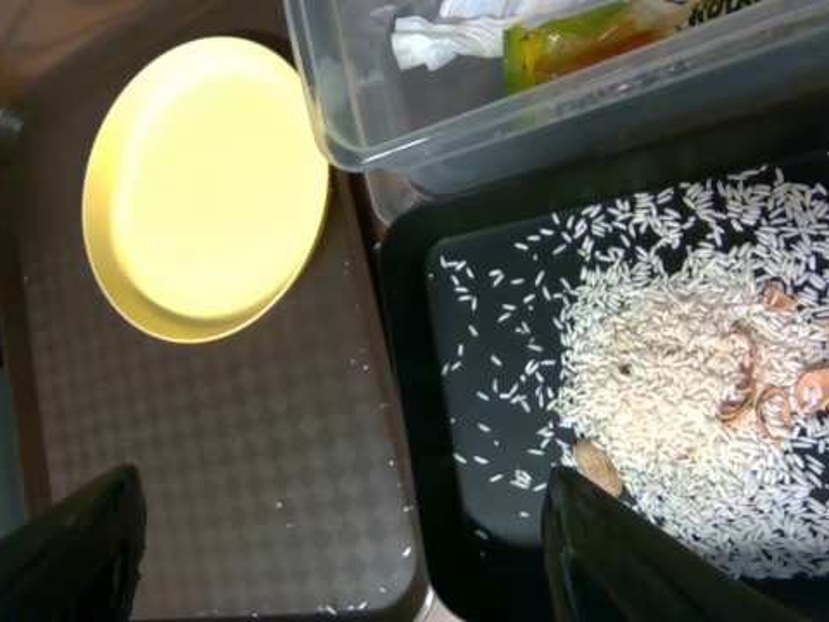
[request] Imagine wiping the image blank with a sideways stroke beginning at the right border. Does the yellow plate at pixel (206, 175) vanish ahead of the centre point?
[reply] No.
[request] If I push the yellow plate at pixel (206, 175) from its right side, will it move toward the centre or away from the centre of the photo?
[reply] Away from the centre.
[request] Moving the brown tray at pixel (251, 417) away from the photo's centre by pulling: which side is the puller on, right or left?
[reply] Left.
